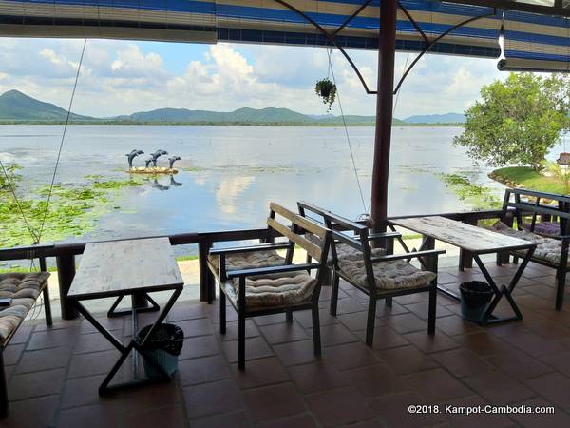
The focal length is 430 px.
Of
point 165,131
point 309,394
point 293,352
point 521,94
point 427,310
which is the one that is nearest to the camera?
point 309,394

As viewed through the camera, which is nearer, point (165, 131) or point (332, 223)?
point (332, 223)

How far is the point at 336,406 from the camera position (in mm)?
2080

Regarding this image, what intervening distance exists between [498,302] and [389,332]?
0.94m

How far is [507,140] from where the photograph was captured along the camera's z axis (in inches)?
416

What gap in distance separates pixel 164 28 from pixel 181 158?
11.9 metres

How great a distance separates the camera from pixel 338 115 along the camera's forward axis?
166 inches

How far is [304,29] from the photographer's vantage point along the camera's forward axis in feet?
12.4

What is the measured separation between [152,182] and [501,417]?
1315 cm

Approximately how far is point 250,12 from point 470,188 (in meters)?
13.2

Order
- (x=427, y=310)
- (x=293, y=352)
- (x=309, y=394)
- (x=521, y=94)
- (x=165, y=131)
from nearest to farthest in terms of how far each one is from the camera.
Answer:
(x=309, y=394) → (x=293, y=352) → (x=427, y=310) → (x=521, y=94) → (x=165, y=131)

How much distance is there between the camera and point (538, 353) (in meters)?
2.60

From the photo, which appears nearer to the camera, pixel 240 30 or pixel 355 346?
pixel 355 346

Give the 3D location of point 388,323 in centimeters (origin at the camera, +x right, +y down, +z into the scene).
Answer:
(72, 76, 300)

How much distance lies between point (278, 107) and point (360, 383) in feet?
19.3

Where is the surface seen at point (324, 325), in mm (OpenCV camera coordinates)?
(271, 769, 2975)

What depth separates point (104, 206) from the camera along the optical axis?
12484 mm

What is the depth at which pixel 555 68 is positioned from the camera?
15.6 feet

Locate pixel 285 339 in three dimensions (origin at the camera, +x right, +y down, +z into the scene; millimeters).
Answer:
(3, 800, 2768)

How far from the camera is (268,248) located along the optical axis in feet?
10.0

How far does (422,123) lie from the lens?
7.17 metres

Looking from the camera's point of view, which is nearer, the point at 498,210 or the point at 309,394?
the point at 309,394

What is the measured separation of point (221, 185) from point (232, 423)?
42.5 ft
